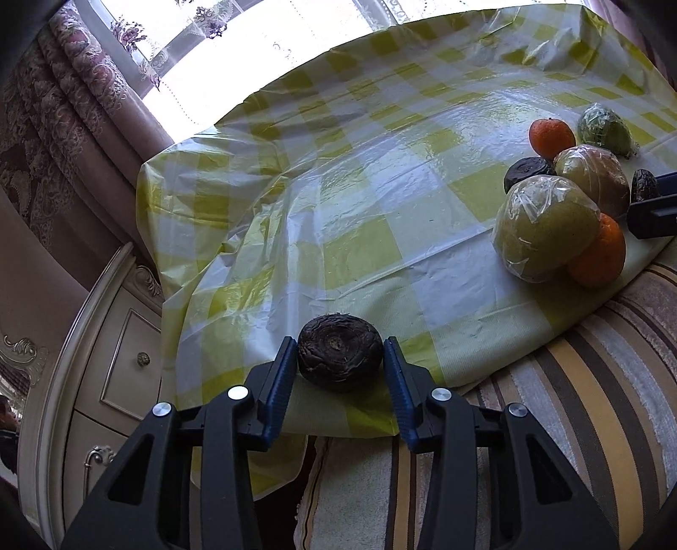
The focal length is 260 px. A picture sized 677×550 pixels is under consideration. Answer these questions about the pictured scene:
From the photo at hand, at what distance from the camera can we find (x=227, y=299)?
0.203 m

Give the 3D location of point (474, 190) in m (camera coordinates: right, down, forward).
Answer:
(0.100, -0.068, 0.168)

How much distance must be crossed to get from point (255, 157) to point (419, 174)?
1.114 ft

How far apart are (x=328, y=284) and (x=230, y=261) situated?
0.477 feet

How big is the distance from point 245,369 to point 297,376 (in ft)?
0.123

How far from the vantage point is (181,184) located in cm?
31.7

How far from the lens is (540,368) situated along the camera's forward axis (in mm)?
85

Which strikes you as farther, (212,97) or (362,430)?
(212,97)

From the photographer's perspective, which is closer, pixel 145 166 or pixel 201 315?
pixel 201 315

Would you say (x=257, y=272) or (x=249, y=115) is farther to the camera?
(x=249, y=115)

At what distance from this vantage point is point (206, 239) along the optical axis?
32.4 cm

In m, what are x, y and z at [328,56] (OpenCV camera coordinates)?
(-0.025, -0.503, 0.424)

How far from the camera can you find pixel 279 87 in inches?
18.12

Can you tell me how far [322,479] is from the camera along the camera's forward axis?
0.115 m

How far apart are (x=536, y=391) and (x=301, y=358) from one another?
0.344 ft

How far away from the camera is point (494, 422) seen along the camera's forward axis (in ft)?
0.210

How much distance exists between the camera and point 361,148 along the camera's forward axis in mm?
317

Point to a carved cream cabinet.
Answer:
(110, 360)

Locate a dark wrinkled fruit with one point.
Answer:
(339, 356)
